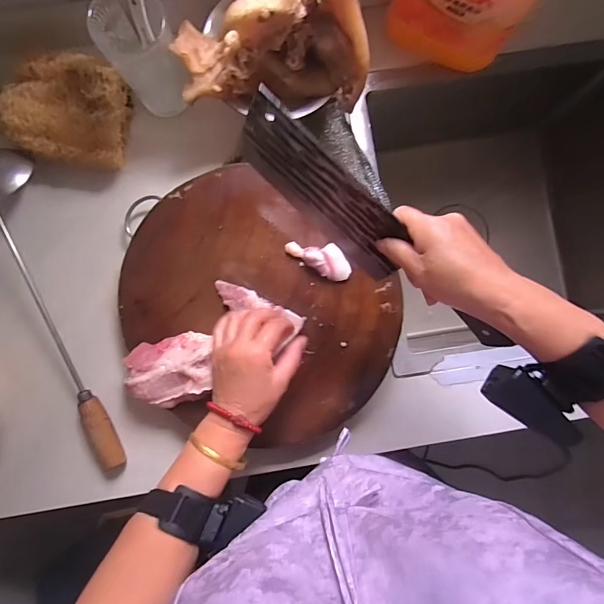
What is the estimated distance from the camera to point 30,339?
479mm

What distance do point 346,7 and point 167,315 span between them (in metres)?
0.378

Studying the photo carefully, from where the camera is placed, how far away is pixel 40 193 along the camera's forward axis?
494 millimetres

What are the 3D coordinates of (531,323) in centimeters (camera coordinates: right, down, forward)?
(16.2, 1.5, 27.3)

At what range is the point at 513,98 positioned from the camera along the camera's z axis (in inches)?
26.34

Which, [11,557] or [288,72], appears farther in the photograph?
[11,557]

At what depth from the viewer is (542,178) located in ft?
2.313

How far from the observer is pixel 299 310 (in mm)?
467

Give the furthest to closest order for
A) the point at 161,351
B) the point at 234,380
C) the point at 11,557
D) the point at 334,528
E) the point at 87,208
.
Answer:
1. the point at 11,557
2. the point at 87,208
3. the point at 161,351
4. the point at 234,380
5. the point at 334,528

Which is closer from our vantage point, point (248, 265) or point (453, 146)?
point (248, 265)

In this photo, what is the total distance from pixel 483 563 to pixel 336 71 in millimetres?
469

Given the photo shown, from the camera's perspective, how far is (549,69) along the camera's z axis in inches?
23.84

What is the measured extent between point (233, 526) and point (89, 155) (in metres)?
0.450

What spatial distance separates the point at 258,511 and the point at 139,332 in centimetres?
24.9

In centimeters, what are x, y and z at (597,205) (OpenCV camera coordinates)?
(47.6, -15.6, 62.2)

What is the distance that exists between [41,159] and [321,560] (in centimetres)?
53.8

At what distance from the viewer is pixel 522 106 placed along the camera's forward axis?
2.192ft

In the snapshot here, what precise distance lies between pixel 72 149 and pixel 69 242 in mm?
116

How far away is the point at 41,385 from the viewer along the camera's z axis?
47.3 cm

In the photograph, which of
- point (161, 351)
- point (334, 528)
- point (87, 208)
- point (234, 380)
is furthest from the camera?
point (87, 208)

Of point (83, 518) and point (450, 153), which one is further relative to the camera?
point (450, 153)

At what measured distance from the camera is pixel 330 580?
216 mm

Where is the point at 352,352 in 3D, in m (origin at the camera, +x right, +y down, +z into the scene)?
(0.061, 0.061, 0.462)
